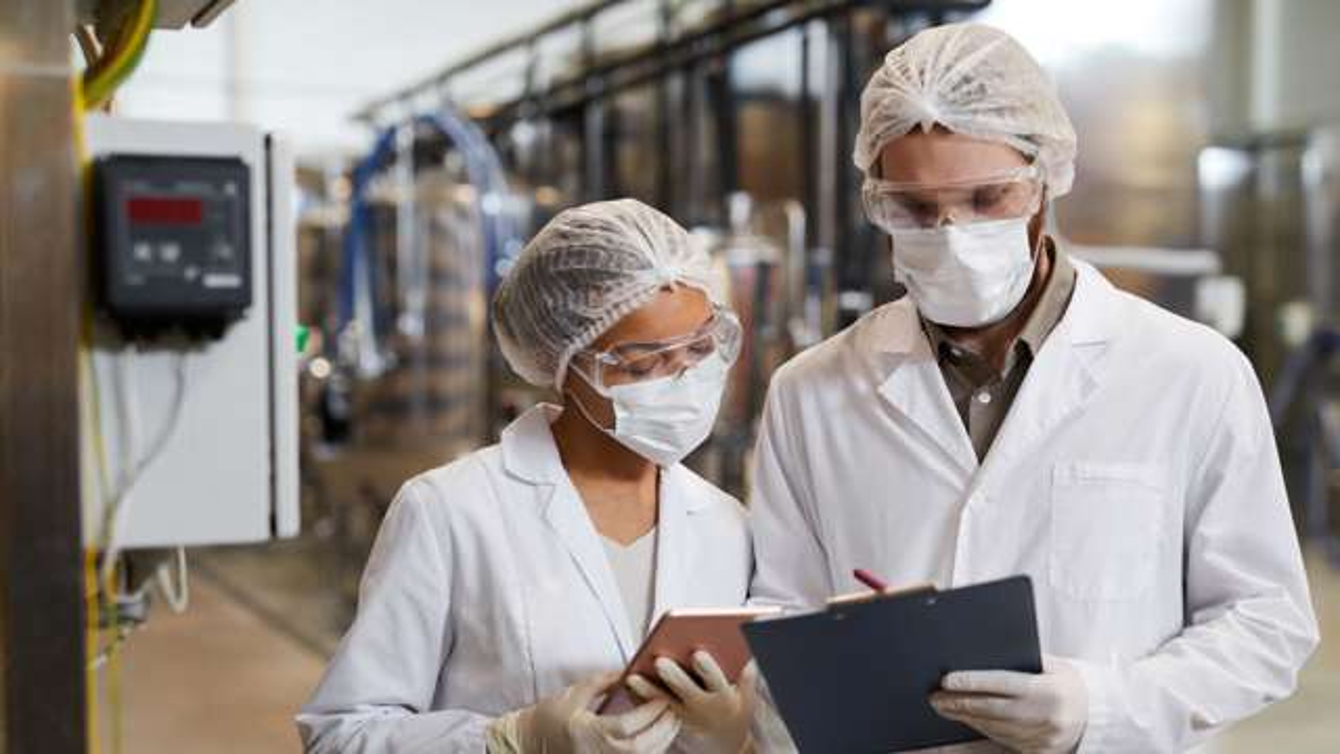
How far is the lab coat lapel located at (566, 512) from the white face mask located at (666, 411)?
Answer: 0.16 m.
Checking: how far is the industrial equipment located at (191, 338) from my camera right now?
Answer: 2.01 m.
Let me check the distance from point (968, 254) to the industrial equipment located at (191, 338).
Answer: 0.84 m.
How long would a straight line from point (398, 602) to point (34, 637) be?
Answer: 0.63 m.
